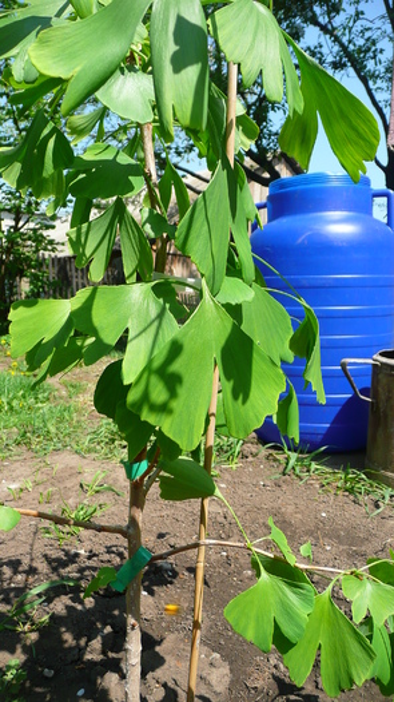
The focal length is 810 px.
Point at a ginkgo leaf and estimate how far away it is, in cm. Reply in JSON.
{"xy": [192, 379], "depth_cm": 54.2}
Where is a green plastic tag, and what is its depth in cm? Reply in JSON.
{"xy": [131, 568], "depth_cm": 70.2}
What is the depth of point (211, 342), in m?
0.553
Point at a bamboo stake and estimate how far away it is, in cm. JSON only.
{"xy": [201, 551], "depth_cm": 69.8}
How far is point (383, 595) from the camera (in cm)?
63.2
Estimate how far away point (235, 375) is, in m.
0.557
